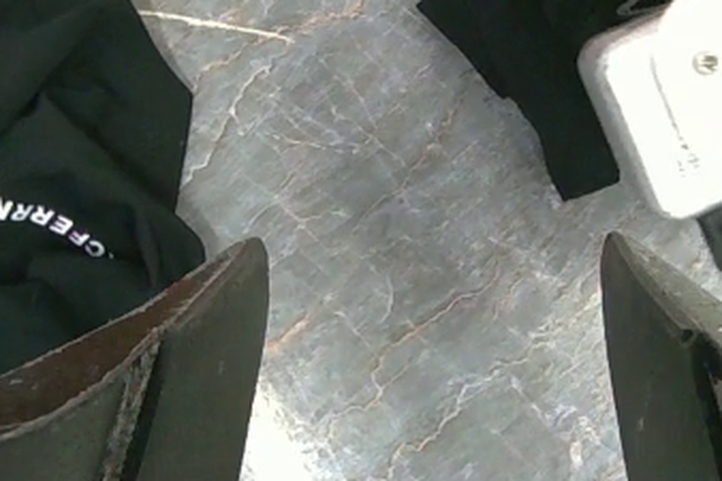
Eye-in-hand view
Operator: If the photo were flipped vertically, which side would the small black cloth at [16, 97] be on, right or left?
Robot: Left.
Operator: If this photo were mirrored left to right, would the small black cloth at [16, 97] end up on the right half?
Robot: Yes.
